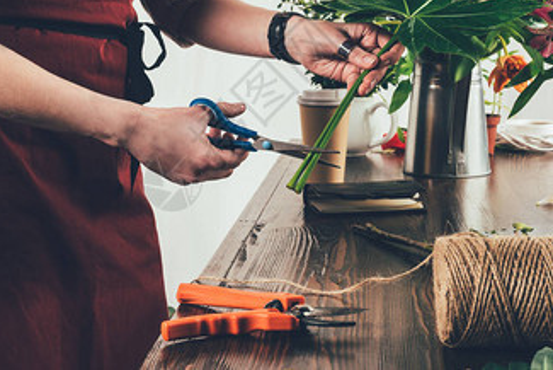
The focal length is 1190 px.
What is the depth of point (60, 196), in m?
1.29
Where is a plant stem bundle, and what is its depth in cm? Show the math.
Position in the image: (329, 130)
Edge pixels: (291, 188), (393, 36)
Apparent size = sqrt((393 - 291)^2 + (188 - 36)^2) = 183 px
Physical size ≈ 19.6 cm
Distance from the camera = focal length * physical size / apparent size = 1190 * 19.6 / 183 = 127.5 cm
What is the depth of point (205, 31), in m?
1.52
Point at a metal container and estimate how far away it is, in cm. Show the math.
Position in the image: (446, 121)
Edge pixels: (439, 55), (451, 176)
Apparent size = sqrt((451 - 439)^2 + (176 - 55)^2) = 122 px
Physical size ≈ 17.0 cm
Distance from the camera = focal length * physical size / apparent size = 1190 * 17.0 / 122 = 165.8 cm
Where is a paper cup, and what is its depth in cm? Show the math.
Position in the image: (315, 127)
Edge pixels: (319, 91), (332, 183)
Apparent size = sqrt((332 - 319)^2 + (183 - 91)^2) = 93 px
Physical size ≈ 13.1 cm
Distance from the camera = focal length * physical size / apparent size = 1190 * 13.1 / 93 = 167.6 cm
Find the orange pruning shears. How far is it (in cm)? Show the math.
Position in the image: (252, 312)
Edge pixels: (162, 323), (363, 311)
Apparent size = sqrt((363 - 162)^2 + (323 - 311)^2) = 201 px
Physical size ≈ 17.9 cm
Distance from the camera = focal length * physical size / apparent size = 1190 * 17.9 / 201 = 106.0 cm
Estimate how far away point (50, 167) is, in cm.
129.0
